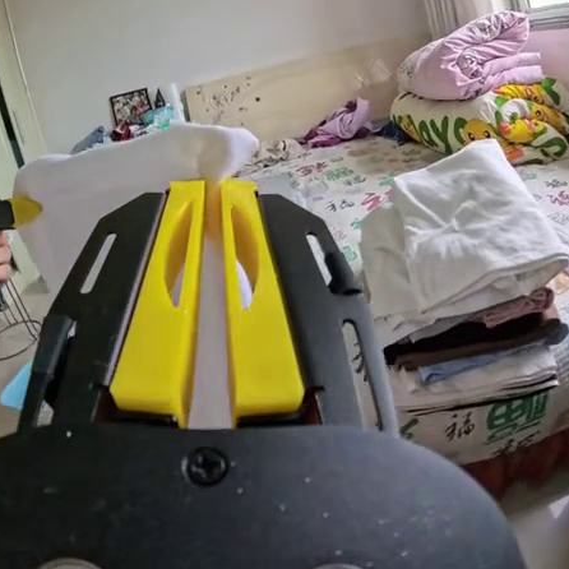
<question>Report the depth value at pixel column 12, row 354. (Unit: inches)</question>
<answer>70.2 in.</answer>
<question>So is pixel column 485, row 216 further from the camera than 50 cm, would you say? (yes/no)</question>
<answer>yes</answer>
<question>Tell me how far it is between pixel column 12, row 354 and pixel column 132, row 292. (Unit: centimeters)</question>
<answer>Roughly 236.6 cm.</answer>
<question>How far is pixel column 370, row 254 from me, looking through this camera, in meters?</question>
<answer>Pixel column 370, row 254 sits about 0.916 m away.</answer>
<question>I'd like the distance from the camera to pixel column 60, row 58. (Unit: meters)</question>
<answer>Roughly 2.295 m.</answer>
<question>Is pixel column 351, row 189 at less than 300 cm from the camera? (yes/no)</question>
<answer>yes</answer>
